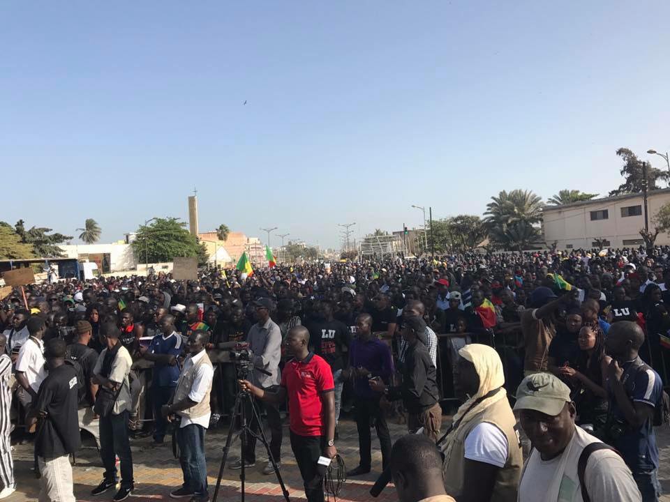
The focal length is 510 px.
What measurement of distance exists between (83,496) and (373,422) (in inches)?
125

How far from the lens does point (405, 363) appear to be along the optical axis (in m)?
4.63

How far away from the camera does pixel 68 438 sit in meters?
4.67

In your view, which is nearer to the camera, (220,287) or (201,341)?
(201,341)

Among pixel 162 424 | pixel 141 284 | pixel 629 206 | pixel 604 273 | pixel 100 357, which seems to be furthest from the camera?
pixel 629 206

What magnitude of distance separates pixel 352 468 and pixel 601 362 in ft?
9.44

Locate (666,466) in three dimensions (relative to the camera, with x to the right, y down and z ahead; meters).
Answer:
(3.34, 2.17, 5.16)

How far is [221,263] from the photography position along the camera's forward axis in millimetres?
75938

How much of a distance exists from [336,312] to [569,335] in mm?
4787

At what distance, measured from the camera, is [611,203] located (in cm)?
4481

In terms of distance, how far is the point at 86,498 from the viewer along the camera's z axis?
5293mm

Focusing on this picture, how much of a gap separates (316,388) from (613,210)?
156 ft

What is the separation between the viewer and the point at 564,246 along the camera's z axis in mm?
49406

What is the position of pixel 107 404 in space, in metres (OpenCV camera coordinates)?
(-2.34, 1.58, 5.27)

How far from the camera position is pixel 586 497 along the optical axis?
1.85m

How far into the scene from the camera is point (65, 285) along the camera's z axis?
2372 cm

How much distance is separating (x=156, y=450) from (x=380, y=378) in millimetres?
3480

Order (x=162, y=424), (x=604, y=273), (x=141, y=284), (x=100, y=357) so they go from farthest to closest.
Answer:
1. (x=141, y=284)
2. (x=604, y=273)
3. (x=162, y=424)
4. (x=100, y=357)

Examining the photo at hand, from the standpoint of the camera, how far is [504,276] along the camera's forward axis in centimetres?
1350

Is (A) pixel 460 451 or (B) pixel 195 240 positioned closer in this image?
(A) pixel 460 451

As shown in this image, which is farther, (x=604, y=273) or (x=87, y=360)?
(x=604, y=273)

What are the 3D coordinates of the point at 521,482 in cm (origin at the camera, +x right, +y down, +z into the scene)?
(77, 96, 212)

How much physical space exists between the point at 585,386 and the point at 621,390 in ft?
2.82
